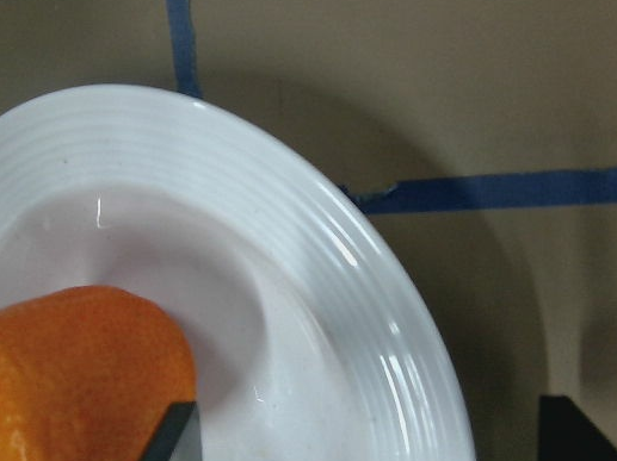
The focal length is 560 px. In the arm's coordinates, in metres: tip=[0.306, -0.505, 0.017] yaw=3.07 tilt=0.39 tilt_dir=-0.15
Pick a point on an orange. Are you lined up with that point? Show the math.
Orange: at (57, 386)
Spot straight below the gripper: (365, 410)
Error right in the image ≈ -0.074 m
Error up in the image ≈ 0.013 m
Image right, in the arm's axes = (cos(yaw), sin(yaw)) = (cos(3.07), sin(3.07)) = (-0.997, 0.072)
Image up, in the arm's axes = (-sin(yaw), cos(yaw)) = (-0.072, -0.997)
Move = error right · image right + error up · image up = -0.074 · (-0.997, 0.072) + 0.013 · (-0.072, -0.997) = (0.073, -0.018) m
New position = tip + move = (0.306, -0.505) + (0.073, -0.018) = (0.379, -0.523) m
Length of the move = √(0.073² + (-0.018)²) = 0.075 m
Lined up (within 0.02 m)? 0.075 ≥ 0.02, so no
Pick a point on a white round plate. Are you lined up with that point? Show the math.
White round plate: at (146, 192)
Spot straight below the gripper: (365, 410)
Error right in the image ≈ -0.069 m
Error up in the image ≈ 0.063 m
Image right, in the arm's axes = (cos(yaw), sin(yaw)) = (cos(3.07), sin(3.07)) = (-0.997, 0.072)
Image up, in the arm's axes = (-sin(yaw), cos(yaw)) = (-0.072, -0.997)
Move = error right · image right + error up · image up = -0.069 · (-0.997, 0.072) + 0.063 · (-0.072, -0.997) = (0.064, -0.068) m
New position = tip + move = (0.306, -0.505) + (0.064, -0.068) = (0.370, -0.573) m
Length of the move = √(0.064² + (-0.068)²) = 0.093 m
Lined up (within 0.02 m)? 0.093 ≥ 0.02, so no
